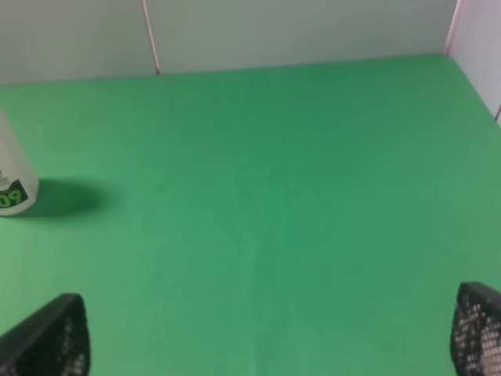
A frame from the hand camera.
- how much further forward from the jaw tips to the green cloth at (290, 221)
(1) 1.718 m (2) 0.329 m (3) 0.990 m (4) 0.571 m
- (2) 0.329 m
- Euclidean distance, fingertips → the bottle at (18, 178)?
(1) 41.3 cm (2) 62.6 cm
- (1) 41.3 cm
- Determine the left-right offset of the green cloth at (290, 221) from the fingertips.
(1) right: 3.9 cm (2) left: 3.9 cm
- (1) right: 3.9 cm
